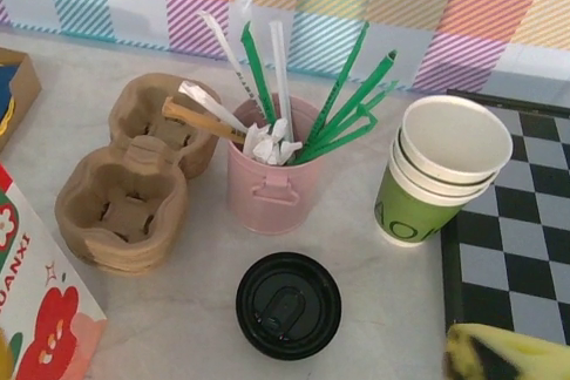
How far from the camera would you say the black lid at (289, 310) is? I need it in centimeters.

40.8 centimeters.

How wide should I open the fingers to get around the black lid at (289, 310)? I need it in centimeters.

8.9 centimeters.

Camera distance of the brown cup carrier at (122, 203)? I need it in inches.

17.7 inches.

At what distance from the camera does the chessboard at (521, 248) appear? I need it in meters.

0.432 meters.

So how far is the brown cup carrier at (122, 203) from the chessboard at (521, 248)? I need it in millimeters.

383 millimeters.

